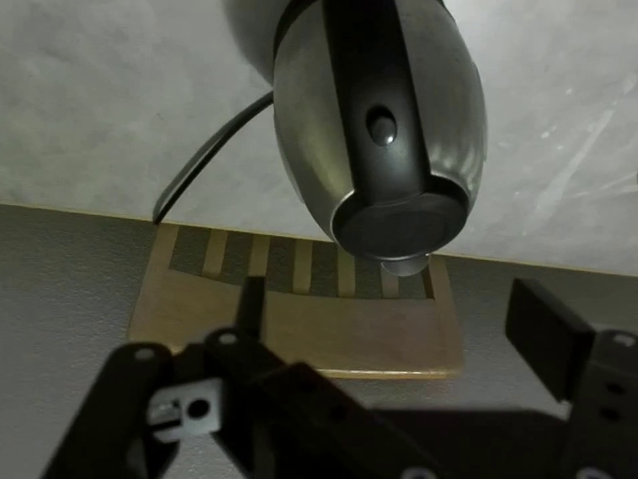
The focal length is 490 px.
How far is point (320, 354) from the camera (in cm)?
57.7
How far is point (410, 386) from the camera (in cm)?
61.5
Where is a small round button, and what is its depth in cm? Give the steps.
Pixel: (381, 118)
Opposite edges: (375, 107), (388, 144)
Span in the image = √((388 - 375)² + (144 - 107)²) = 39 px
True span ≈ 1.9 cm
Depth = focal length × true span / span in the image = 490 × 1.9 / 39 = 23.9 cm
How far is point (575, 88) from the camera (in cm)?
48.0
